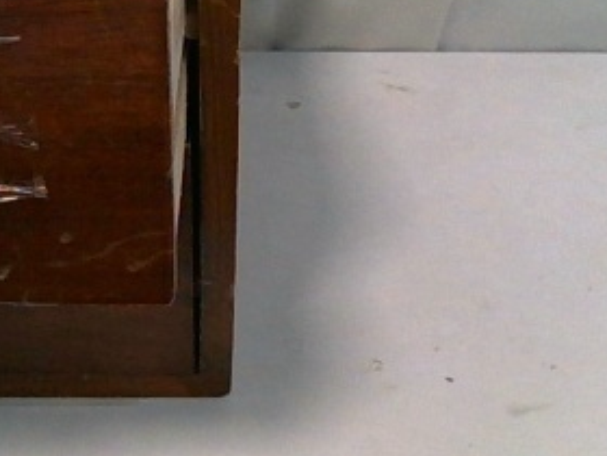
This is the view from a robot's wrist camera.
how far is pixel (x=9, y=274) from pixel (x=534, y=133) in real life
[a] 42.3 centimeters
[b] 13.3 centimeters
[c] 23.7 centimeters
[d] 7.5 centimeters
a

Guess how far pixel (x=428, y=109) is from the lens.
[a] 152.6 centimeters
[b] 94.0 centimeters
[c] 57.9 centimeters
c

pixel (x=534, y=133) further than 100 centimeters from cam
[a] No
[b] Yes
a

